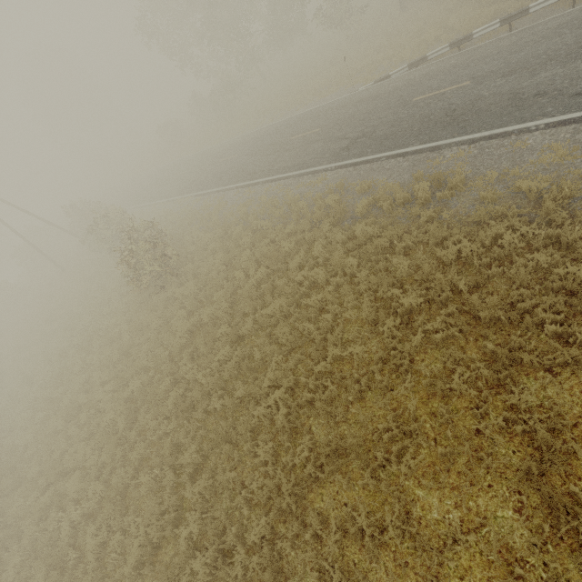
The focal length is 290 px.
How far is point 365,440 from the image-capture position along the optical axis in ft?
20.9

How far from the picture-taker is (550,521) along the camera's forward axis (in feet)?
14.0

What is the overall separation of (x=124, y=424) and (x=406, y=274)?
416 inches

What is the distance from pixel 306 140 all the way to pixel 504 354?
49.1 feet

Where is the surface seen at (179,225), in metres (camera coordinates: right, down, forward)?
(-7.36, -4.30, 19.23)

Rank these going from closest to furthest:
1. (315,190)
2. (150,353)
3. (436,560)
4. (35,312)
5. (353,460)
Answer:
(436,560)
(353,460)
(150,353)
(315,190)
(35,312)

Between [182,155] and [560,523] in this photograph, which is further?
[182,155]

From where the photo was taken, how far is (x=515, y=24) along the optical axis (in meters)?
13.1

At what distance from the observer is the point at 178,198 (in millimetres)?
22875

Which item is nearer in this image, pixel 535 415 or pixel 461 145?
pixel 535 415

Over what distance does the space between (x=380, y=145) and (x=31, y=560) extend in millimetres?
18804

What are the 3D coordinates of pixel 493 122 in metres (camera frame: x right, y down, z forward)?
(6.76, -5.64, 9.73)

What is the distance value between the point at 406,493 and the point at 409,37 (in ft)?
77.4

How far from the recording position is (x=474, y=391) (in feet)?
18.1

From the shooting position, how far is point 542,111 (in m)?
8.91

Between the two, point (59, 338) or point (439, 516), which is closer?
point (439, 516)

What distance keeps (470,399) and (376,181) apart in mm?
8530

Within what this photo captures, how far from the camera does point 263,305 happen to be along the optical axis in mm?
10641

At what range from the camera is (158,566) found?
6.93m

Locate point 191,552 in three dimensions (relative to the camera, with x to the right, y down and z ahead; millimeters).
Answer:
(-2231, 5857, 6520)

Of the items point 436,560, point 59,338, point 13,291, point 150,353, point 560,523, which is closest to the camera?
point 560,523

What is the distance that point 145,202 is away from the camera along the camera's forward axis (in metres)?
27.5
